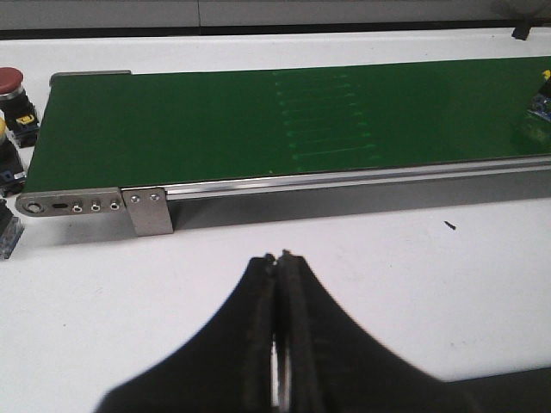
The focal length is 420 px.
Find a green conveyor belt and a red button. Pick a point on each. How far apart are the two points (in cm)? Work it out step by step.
Green conveyor belt: pixel (121, 131), depth ≈ 39.2 cm
Red button: pixel (10, 77), depth ≈ 41.9 cm
Offset in the image plane ≈ 13.1 cm
Depth offset = 41.9 − 39.2 = 2.7 cm
Straight-line distance = √(offset in the image plane² + depth offset²) = √(13.1² + 2.7²) = 13.4 cm
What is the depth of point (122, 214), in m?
0.420
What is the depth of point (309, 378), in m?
0.059
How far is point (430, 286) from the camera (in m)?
0.395
